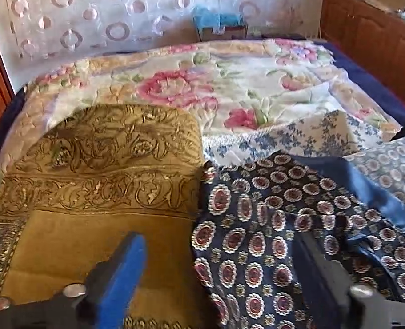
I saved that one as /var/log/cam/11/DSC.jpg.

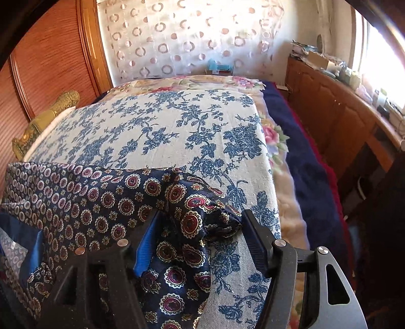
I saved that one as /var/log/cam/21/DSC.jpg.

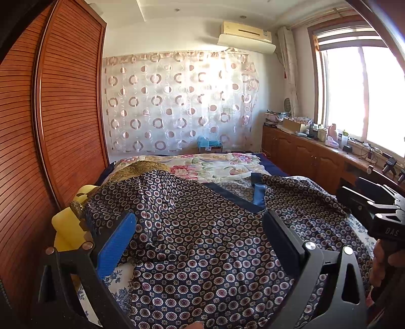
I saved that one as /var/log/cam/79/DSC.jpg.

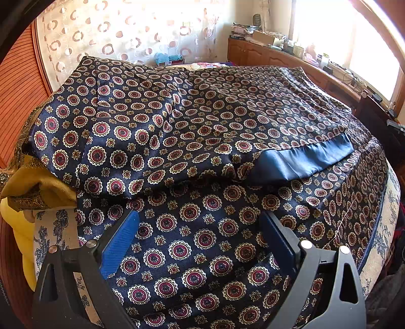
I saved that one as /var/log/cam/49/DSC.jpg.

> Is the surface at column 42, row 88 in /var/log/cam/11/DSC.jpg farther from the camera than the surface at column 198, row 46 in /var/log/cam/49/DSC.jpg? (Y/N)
N
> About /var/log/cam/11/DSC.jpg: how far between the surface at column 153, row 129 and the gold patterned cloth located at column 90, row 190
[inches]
2.7
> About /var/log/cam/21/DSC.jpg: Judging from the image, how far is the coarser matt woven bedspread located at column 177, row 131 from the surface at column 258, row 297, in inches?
8.3
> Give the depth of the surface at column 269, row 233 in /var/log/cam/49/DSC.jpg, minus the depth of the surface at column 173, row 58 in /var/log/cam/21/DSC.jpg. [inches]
-58.7
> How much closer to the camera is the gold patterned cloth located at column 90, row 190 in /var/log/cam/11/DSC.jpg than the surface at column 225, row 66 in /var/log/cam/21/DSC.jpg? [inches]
54.8
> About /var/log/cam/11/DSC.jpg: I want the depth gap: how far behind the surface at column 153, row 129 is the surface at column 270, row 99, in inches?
24.8
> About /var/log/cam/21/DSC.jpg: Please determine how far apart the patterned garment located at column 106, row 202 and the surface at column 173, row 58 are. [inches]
82.6
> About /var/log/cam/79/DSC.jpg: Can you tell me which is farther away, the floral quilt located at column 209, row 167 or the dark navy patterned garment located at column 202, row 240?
floral quilt
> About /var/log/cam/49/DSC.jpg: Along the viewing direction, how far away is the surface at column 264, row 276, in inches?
3.2
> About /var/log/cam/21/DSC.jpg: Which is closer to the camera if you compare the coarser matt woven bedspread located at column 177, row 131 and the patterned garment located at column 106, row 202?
patterned garment
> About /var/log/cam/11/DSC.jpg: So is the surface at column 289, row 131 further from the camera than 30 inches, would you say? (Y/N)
N
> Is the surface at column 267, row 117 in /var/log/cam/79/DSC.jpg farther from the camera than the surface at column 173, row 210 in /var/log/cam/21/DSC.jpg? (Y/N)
Y
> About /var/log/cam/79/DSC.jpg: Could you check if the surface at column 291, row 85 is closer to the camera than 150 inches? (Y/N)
Y
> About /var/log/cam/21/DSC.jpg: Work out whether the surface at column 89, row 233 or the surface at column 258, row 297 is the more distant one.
surface at column 89, row 233
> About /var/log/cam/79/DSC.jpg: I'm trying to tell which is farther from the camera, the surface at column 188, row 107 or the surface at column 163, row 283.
surface at column 188, row 107
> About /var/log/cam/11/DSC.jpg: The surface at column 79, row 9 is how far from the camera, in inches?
56.9
